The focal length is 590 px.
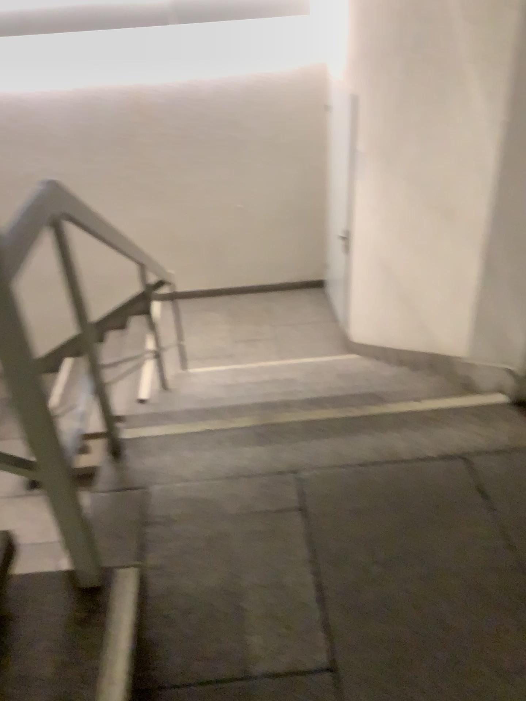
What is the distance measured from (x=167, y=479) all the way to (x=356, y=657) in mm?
836

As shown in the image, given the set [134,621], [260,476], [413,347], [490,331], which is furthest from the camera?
[413,347]

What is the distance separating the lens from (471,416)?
2168 mm

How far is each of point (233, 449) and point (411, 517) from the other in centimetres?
65

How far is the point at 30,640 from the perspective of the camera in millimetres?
1273

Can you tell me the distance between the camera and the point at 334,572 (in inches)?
63.1

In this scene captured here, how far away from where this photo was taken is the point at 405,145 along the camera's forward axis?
3.70 m

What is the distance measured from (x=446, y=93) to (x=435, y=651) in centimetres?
259

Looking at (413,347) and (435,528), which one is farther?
(413,347)

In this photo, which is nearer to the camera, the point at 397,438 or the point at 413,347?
the point at 397,438

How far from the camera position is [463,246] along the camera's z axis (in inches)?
109

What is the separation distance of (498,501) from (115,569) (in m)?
1.14

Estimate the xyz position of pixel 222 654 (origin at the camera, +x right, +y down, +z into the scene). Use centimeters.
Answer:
(-10, 75, 142)

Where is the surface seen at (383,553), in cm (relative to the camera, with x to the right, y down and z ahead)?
(34, 59, 165)

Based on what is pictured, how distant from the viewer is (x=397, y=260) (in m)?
3.89

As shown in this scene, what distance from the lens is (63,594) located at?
4.55 feet

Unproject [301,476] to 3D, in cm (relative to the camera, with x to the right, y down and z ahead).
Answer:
(13, 44, 193)

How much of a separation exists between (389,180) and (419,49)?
0.84 metres

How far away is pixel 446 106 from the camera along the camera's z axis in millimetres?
2959

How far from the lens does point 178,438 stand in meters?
2.17

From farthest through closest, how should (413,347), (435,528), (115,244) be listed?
(413,347) > (115,244) > (435,528)

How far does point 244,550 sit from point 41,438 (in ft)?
2.48

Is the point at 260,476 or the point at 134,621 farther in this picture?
the point at 260,476
